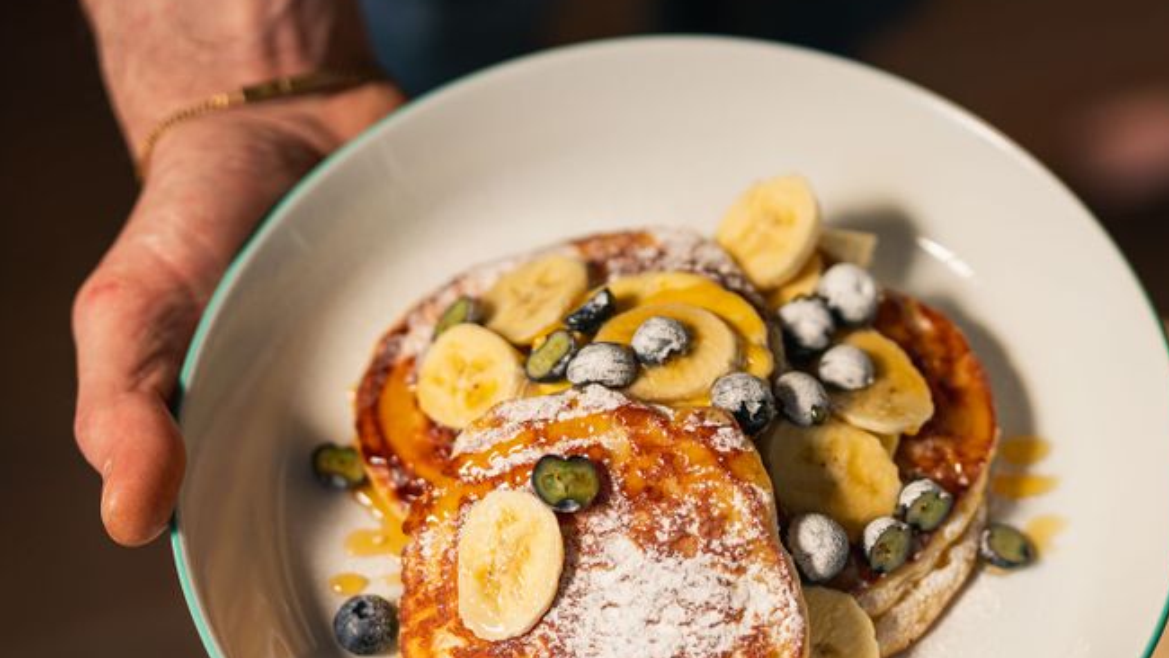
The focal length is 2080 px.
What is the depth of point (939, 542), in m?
0.50
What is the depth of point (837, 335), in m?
0.51
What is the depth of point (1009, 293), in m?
0.54
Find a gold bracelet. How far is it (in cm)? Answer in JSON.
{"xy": [256, 97], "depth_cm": 56.5}
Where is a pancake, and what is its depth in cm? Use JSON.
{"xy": [619, 606], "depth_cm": 45.8}
